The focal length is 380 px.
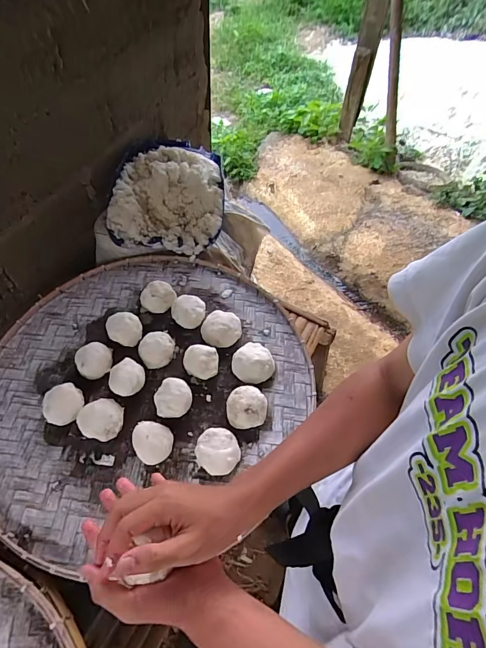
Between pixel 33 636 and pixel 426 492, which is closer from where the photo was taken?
pixel 426 492

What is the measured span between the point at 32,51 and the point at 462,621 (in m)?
0.957

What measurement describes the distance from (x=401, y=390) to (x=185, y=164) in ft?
2.703

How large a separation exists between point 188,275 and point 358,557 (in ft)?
2.477

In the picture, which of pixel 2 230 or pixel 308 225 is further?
pixel 308 225

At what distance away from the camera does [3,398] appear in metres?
0.791

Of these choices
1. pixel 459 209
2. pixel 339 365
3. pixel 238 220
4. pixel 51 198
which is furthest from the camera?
pixel 459 209

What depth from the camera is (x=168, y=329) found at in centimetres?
86.6

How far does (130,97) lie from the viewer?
1.011 m

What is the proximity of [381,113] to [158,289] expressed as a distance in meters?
2.208

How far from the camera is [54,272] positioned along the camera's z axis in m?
0.968

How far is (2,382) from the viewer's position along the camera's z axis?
0.809 m

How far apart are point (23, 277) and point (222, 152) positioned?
1.506 meters

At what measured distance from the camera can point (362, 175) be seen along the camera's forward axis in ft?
6.833

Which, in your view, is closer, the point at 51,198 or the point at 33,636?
the point at 33,636

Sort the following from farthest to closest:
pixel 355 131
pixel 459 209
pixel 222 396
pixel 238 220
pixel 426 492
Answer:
1. pixel 355 131
2. pixel 459 209
3. pixel 238 220
4. pixel 222 396
5. pixel 426 492

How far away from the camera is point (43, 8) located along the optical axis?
62.9cm

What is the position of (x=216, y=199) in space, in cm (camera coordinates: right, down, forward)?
(-7.1, -33.2, 100.4)

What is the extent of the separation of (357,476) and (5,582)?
0.594 m

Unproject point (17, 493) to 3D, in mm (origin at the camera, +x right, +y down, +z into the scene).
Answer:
(-411, 309, 688)

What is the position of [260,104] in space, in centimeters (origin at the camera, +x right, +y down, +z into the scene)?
(11.0, -141.6, 243.8)

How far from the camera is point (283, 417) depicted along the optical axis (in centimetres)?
78.0

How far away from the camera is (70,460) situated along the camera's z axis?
72.7 cm
